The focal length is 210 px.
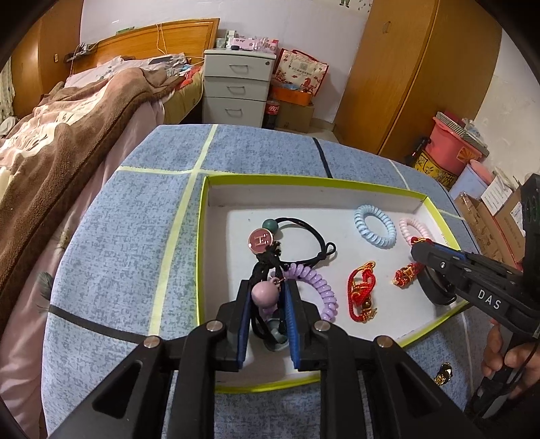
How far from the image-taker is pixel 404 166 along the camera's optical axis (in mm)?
328

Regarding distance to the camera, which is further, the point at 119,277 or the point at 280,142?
the point at 280,142

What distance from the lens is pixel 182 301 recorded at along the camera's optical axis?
0.125 m

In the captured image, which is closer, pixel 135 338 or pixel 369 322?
pixel 135 338

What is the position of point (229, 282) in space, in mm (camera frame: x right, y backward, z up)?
(-26, -140, -35)

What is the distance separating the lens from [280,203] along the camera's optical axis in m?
0.191

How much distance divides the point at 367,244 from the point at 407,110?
98.4cm

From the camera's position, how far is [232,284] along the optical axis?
0.140 m

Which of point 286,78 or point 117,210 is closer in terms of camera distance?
point 117,210

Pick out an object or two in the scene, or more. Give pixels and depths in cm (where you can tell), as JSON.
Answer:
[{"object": "wooden wardrobe", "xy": [415, 77]}, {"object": "pink bead", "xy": [265, 293], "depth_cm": 10.5}, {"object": "brown blanket", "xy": [68, 135]}]

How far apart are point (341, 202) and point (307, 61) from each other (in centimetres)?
144.9

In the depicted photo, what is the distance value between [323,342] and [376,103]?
1273mm

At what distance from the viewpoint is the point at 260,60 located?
83.4cm

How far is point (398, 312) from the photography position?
0.144m

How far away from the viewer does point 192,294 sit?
129 millimetres

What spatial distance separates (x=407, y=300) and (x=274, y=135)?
27.2 centimetres

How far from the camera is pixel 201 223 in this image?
0.447 feet

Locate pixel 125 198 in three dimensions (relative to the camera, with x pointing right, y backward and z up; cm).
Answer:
(-13.8, -16.7, 3.4)
